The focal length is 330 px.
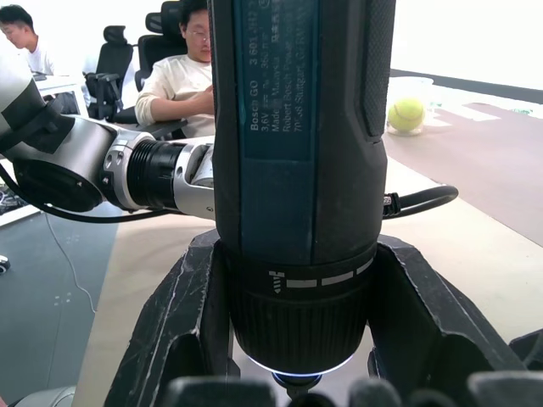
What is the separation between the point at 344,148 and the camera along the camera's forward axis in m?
0.061

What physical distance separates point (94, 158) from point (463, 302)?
276 millimetres

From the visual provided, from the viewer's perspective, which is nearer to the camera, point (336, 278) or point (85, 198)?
point (336, 278)

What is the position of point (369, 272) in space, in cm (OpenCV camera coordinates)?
(2.2, 1.7, 7.7)

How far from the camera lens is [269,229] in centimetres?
6.6

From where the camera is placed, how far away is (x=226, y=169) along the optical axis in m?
0.066

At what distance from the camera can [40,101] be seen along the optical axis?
0.252m

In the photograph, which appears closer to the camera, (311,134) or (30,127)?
(311,134)

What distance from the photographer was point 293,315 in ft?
0.242

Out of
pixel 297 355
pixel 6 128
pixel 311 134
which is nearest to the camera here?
pixel 311 134

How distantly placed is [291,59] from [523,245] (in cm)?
35.1

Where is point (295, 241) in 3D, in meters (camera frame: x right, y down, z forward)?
(0.004, 0.008, 0.066)

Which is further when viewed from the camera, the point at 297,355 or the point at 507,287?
the point at 507,287

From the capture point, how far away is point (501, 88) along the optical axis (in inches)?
32.52

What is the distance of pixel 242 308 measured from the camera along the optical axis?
0.079 meters

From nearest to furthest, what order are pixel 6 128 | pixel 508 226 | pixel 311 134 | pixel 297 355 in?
1. pixel 311 134
2. pixel 297 355
3. pixel 6 128
4. pixel 508 226

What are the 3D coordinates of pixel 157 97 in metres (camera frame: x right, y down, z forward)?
(-0.442, -0.389, 1.261)

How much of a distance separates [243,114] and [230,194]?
1.6 centimetres

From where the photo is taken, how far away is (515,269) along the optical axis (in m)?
0.284

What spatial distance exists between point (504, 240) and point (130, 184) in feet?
1.127

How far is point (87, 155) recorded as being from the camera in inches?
10.32

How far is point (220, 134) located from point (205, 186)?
18.9 centimetres
